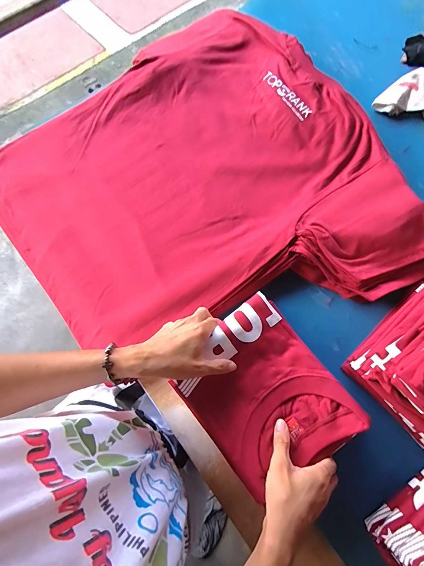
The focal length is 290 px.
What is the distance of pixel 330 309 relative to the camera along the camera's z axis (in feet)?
1.64

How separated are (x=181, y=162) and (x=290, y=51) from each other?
1.037 feet

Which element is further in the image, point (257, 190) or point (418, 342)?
point (257, 190)

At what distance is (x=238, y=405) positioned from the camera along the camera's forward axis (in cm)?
40.6

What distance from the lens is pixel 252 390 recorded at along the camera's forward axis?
16.10 inches

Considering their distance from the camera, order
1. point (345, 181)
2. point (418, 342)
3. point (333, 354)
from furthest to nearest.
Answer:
point (345, 181)
point (333, 354)
point (418, 342)

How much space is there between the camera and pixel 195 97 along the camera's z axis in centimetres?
61.7

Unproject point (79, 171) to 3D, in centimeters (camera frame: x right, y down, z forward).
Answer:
(-24.6, -20.9, 56.7)

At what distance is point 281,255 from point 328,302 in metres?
0.12

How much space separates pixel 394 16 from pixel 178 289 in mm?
836

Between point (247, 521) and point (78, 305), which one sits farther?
point (78, 305)

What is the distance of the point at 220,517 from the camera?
3.771 feet

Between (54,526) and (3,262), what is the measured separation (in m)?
1.59

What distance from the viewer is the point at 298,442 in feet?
1.26

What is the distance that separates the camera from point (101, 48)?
1.87 metres

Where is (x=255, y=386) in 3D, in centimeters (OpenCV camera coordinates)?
(6.4, 15.1, 41.0)

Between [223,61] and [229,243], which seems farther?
[223,61]

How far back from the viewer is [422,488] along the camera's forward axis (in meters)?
0.39

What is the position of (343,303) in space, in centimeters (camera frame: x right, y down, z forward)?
(23.5, 3.8, 49.9)

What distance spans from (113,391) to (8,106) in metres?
2.05

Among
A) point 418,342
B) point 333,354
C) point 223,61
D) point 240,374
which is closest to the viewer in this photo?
point 418,342

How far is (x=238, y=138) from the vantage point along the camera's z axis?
577 mm

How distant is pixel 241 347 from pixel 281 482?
170 mm
